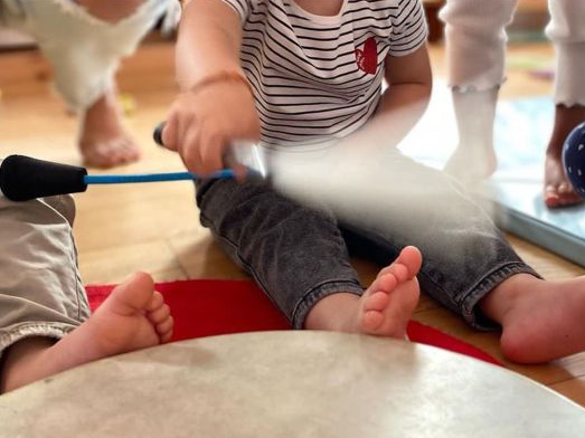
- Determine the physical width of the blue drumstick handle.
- approximately 0.7 cm
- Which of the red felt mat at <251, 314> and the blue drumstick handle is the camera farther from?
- the red felt mat
